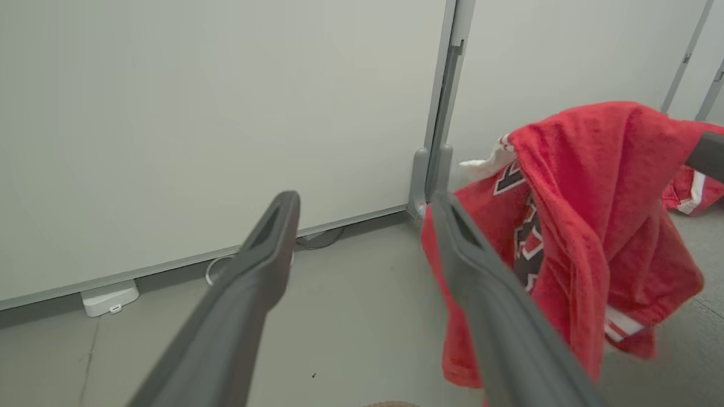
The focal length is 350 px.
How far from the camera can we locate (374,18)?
2.092 ft

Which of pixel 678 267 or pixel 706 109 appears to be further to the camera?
pixel 706 109

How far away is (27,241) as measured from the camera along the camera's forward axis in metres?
0.58

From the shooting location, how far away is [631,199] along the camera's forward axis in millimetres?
162

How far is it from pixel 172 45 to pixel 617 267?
620mm

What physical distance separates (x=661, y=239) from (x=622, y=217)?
0.03m

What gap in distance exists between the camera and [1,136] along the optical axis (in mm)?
492

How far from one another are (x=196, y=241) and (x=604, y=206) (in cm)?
72.4

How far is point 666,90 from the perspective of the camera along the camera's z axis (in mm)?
1183

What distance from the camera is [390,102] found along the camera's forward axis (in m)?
0.75

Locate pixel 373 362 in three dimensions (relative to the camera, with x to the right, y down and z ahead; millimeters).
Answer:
(21, 285, 641)

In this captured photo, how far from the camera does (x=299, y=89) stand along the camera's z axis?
25.49 inches

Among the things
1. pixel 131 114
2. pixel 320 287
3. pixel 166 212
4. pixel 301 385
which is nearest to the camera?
pixel 131 114

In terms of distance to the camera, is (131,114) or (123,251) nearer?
(131,114)

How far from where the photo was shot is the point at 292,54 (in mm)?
610

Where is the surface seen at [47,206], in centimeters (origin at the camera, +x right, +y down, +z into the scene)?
(-51.2, 0.5, 56.8)

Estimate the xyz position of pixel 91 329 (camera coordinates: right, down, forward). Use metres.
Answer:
(-0.508, 0.236, 0.671)

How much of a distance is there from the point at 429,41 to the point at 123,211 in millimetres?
679

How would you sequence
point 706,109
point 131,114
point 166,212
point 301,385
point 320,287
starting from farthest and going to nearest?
point 706,109, point 320,287, point 166,212, point 301,385, point 131,114

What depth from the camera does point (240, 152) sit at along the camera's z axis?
2.176ft

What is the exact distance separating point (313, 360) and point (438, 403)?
0.23m

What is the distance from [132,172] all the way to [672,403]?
798 mm

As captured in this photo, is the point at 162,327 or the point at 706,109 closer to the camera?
the point at 162,327
